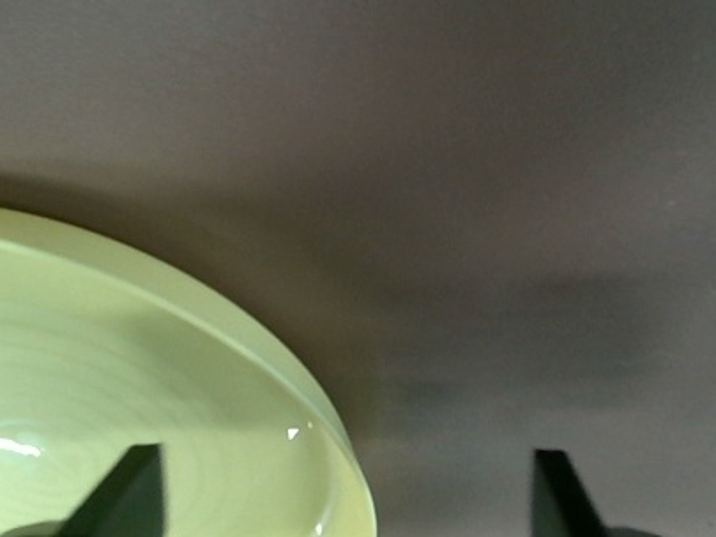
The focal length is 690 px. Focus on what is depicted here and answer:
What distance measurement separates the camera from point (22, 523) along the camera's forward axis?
8.23 inches

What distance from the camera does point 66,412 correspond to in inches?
6.96

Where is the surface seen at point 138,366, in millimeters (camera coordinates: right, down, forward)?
(-51, 23, 164)

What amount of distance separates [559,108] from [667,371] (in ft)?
0.247

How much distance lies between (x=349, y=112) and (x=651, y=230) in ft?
0.213

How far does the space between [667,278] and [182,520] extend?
147 mm

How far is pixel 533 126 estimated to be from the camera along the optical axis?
122mm

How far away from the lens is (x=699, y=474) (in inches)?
7.11

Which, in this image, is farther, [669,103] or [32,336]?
[32,336]

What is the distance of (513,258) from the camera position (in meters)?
0.140

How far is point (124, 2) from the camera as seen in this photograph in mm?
113

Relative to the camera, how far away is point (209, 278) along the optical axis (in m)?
0.149

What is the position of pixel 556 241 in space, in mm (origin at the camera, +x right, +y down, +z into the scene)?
(40, -6, 137)

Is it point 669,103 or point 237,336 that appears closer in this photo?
point 669,103

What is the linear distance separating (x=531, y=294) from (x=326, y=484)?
0.080 metres

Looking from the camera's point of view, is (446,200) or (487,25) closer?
(487,25)

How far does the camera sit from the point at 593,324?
15.0 cm

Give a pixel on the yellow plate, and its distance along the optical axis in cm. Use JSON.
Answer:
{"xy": [43, 396], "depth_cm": 17.3}
